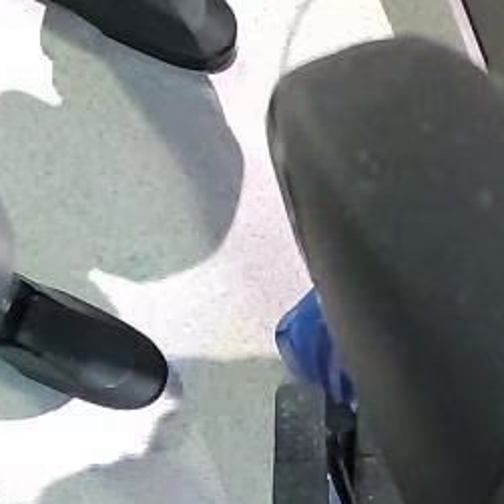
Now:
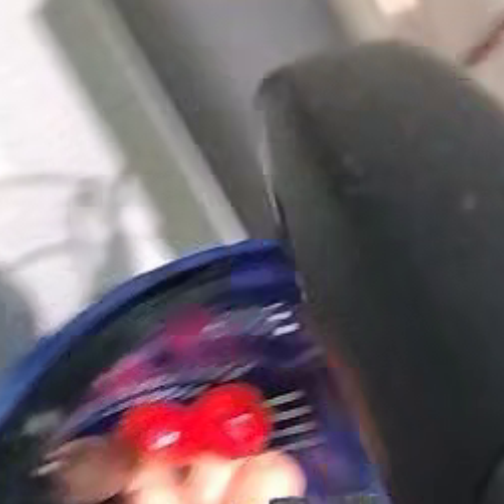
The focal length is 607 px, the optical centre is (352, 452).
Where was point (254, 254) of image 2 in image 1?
out of view
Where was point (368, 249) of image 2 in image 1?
on the gripper
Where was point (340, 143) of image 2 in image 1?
on the gripper
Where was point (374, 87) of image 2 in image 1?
on the gripper
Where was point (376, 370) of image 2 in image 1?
on the gripper
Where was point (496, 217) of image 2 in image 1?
on the gripper
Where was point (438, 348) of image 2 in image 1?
on the gripper
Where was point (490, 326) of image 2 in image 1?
on the gripper
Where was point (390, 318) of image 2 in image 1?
on the gripper
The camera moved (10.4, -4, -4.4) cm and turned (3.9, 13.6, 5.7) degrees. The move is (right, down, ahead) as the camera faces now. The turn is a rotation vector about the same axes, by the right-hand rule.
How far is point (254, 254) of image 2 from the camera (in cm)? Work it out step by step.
Match in image 1: out of view, so can't triangulate
Depth by eye ≈ 30.5 cm
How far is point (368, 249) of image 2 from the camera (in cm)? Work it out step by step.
Match in image 1: it moves with the camera, so can't triangulate
Depth by eye ≈ 6.9 cm
